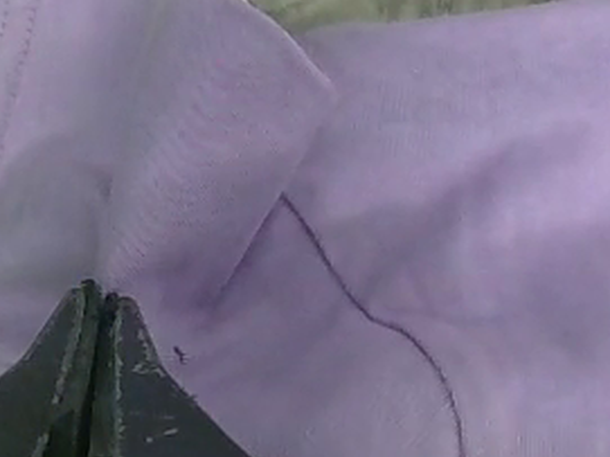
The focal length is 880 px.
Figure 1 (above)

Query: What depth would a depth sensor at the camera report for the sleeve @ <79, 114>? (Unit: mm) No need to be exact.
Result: roughly 194 millimeters
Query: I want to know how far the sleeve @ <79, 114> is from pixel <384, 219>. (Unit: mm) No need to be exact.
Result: roughly 73 millimeters
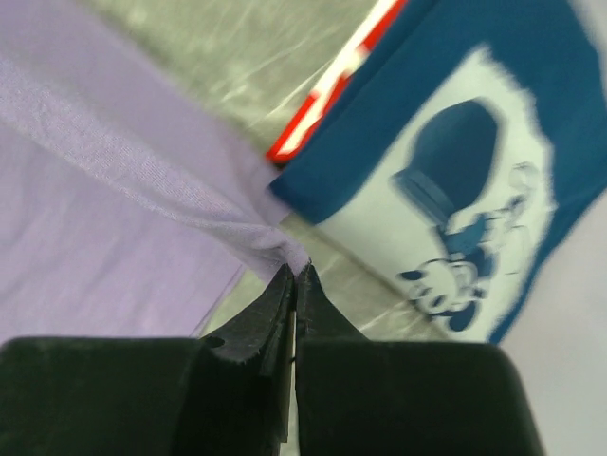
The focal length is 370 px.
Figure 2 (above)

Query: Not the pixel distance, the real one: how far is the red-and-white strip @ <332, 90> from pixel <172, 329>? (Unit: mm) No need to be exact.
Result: roughly 172 millimeters
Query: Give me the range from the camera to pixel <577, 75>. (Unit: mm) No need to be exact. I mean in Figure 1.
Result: roughly 206 millimeters
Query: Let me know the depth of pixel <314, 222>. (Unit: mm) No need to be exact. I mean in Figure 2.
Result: roughly 211 millimeters
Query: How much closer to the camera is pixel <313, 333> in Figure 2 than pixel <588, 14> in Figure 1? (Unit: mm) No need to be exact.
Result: 124 millimeters
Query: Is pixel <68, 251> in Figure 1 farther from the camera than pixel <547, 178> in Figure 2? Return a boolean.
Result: false
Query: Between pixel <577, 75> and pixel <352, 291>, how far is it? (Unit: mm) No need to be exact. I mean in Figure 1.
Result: roughly 69 millimeters
